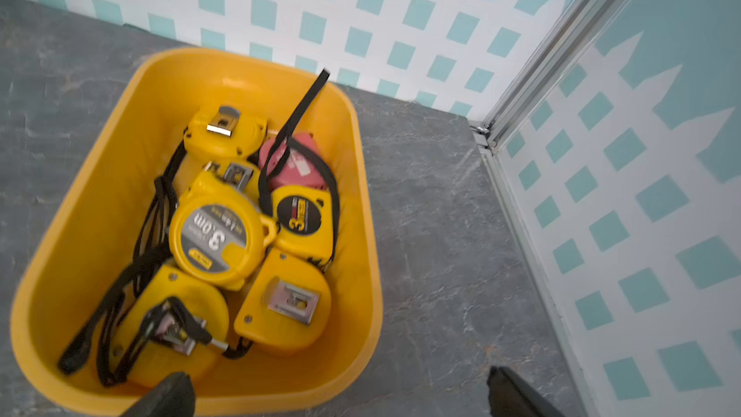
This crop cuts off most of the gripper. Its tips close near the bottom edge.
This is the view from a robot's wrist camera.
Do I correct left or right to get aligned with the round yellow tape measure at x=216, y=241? Left
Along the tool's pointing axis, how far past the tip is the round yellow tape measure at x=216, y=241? ~105 millimetres
